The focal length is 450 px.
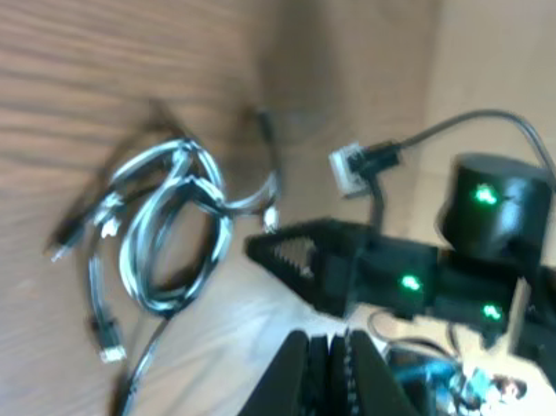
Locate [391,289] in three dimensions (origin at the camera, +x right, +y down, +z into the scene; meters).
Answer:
(0.082, 0.059, 0.318)

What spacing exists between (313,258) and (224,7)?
0.21m

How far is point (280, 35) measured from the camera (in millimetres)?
424

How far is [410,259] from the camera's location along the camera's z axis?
0.32m

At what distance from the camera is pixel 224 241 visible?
0.41 meters

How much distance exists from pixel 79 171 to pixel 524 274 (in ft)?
0.95

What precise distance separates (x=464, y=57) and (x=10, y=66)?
824 millimetres

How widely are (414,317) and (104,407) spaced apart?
232 mm

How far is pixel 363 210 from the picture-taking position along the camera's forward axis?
0.69 meters

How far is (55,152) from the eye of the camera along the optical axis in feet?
0.88

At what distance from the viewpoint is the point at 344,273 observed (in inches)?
12.40

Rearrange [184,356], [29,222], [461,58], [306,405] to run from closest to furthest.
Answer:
[306,405]
[29,222]
[184,356]
[461,58]

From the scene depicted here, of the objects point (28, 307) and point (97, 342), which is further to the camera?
point (97, 342)

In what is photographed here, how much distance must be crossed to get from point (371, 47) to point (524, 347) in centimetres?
46.0

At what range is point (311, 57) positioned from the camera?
0.48 metres

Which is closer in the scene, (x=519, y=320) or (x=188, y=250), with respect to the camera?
(x=519, y=320)

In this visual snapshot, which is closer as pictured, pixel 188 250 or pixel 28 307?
pixel 28 307

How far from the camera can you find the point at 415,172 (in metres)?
0.92

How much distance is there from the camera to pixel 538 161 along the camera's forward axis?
0.81 metres

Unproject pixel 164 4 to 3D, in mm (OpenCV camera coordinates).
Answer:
(-75, -137, 307)

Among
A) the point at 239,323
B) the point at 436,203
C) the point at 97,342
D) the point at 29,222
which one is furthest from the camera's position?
the point at 436,203

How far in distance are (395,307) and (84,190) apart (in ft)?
0.73

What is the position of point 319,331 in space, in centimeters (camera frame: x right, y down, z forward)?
(6.1, 17.6, 64.3)
